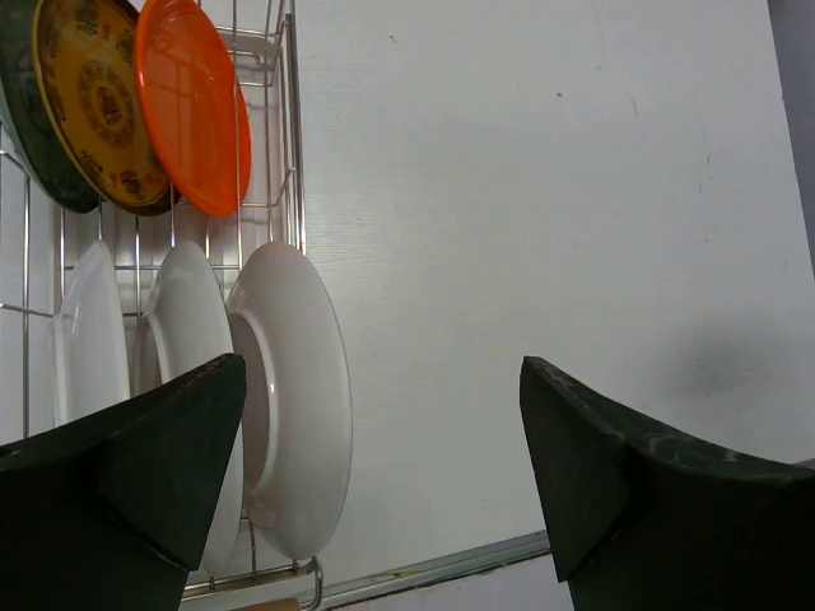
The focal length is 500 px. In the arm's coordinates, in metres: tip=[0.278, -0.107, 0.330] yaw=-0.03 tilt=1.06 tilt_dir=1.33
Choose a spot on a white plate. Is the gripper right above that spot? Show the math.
White plate: at (284, 325)
Going straight down, the gripper lands at: (314, 370)
Offset right in the image: about -0.012 m
Offset up in the image: about 0.024 m
Image right, in the arm's axes = (cos(yaw), sin(yaw)) = (cos(-0.03), sin(-0.03)) = (1.000, -0.030)
Image up, in the arm's axes = (-sin(yaw), cos(yaw)) = (0.030, 1.000)
Move = offset right * image right + offset up * image up = -0.012 * (1.000, -0.030) + 0.024 * (0.030, 1.000) = (-0.011, 0.024) m
New position = tip + move = (0.278, -0.107) + (-0.011, 0.024) = (0.267, -0.083) m
Length of the move = sqrt((-0.011)^2 + 0.024^2) = 0.026 m
Lined up (within 0.02 m)? 0.026 >= 0.02, so no
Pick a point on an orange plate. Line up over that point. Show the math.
Orange plate: at (185, 69)
Going straight down, the gripper lands at: (314, 370)
Offset right in the image: about -0.077 m
Offset up in the image: about 0.215 m
Image right, in the arm's axes = (cos(yaw), sin(yaw)) = (cos(-0.03), sin(-0.03)) = (1.000, -0.030)
Image up, in the arm's axes = (-sin(yaw), cos(yaw)) = (0.030, 1.000)
Move = offset right * image right + offset up * image up = -0.077 * (1.000, -0.030) + 0.215 * (0.030, 1.000) = (-0.071, 0.217) m
New position = tip + move = (0.278, -0.107) + (-0.071, 0.217) = (0.207, 0.110) m
Length of the move = sqrt((-0.071)^2 + 0.217^2) = 0.228 m
Lined up already (within 0.02 m)? 0.228 >= 0.02, so no
